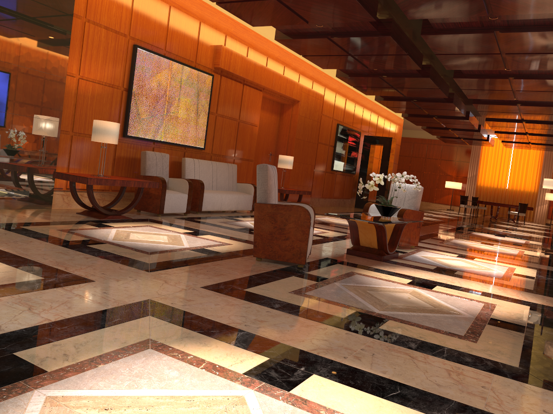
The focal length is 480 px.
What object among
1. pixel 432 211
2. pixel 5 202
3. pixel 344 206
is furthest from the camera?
pixel 432 211

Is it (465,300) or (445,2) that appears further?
(445,2)

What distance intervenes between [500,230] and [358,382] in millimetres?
13292

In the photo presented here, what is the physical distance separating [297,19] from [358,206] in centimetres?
980

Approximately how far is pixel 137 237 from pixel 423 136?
78.5 feet

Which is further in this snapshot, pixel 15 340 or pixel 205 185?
pixel 205 185

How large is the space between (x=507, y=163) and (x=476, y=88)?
51.8 ft

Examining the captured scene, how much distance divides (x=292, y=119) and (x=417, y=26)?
3814 mm

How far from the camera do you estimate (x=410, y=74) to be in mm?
10378

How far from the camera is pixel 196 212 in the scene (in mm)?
8174

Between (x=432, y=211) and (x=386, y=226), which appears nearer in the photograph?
(x=386, y=226)

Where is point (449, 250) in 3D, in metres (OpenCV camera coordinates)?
(2.72, 1.00, 7.55)

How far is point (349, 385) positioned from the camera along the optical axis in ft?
6.99

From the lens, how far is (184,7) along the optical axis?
835 cm

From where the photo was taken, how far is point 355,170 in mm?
16302

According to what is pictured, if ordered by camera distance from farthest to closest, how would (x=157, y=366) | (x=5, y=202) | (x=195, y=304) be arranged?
(x=5, y=202)
(x=195, y=304)
(x=157, y=366)

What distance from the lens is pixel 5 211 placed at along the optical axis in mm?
5815

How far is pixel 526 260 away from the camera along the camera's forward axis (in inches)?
298

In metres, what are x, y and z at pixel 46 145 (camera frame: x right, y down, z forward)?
(-3.05, -0.57, 6.35)

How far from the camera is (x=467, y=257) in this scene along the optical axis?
23.0 feet

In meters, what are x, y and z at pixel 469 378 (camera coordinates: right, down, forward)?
(0.96, 0.95, 2.39)

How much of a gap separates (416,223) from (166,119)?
14.7 ft

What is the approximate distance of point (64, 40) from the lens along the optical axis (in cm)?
638
